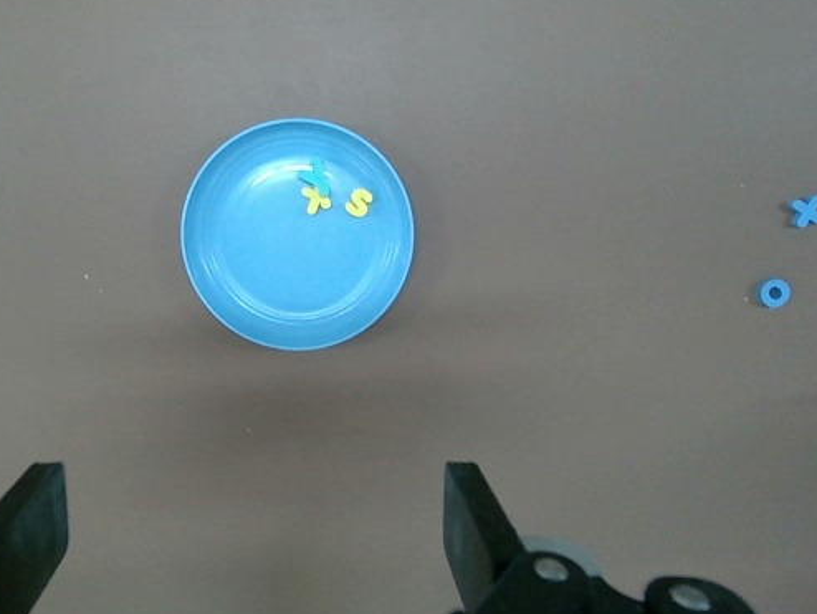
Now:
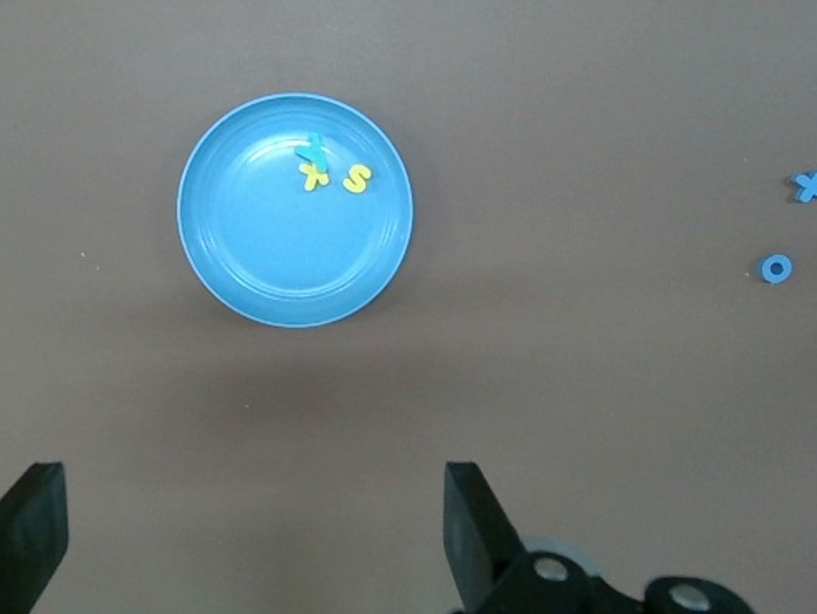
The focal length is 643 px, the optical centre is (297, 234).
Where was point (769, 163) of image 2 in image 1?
[766, 188]
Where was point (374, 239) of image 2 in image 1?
[376, 262]
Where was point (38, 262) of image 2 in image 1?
[42, 284]
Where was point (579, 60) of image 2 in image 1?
[577, 87]
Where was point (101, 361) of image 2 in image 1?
[103, 383]
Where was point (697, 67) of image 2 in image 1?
[692, 94]
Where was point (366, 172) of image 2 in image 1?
[367, 197]
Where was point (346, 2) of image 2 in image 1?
[348, 30]
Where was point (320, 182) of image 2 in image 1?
[322, 206]
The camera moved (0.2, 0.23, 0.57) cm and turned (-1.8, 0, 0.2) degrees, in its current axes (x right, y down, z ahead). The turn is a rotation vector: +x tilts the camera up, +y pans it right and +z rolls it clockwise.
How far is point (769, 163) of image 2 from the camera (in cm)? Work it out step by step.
Match in image 1: (766, 188)
Lens distortion: small
Without the rotation = (766, 188) rotated by (1.8, 0, -0.2) degrees = (767, 166)
Parallax in y = 166 - 163 = 3 px, too small to triangulate
Depth by eye ≈ 54.2 cm
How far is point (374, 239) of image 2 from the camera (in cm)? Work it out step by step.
Match in image 1: (376, 262)
Lens distortion: small
Without the rotation = (376, 262) rotated by (1.8, 0, -0.2) degrees = (376, 242)
Parallax in y = 242 - 239 = 3 px, too small to triangulate
Depth by eye ≈ 55.1 cm
